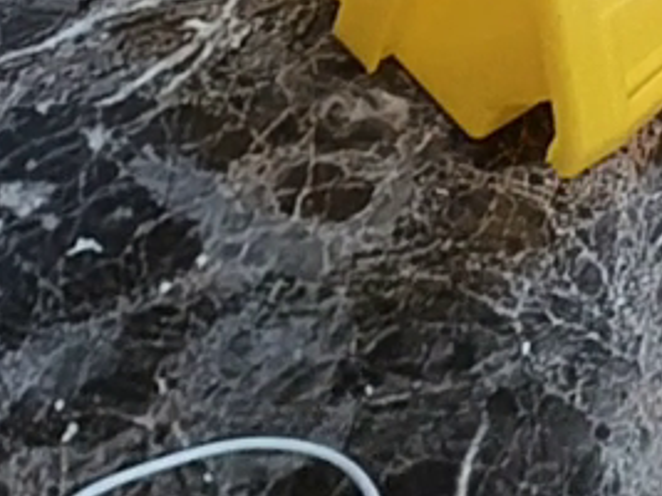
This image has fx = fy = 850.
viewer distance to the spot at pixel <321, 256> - 6.3 inches
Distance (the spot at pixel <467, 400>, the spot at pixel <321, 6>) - 3.9 inches
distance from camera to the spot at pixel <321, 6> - 7.7 inches
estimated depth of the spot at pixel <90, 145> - 6.4 inches
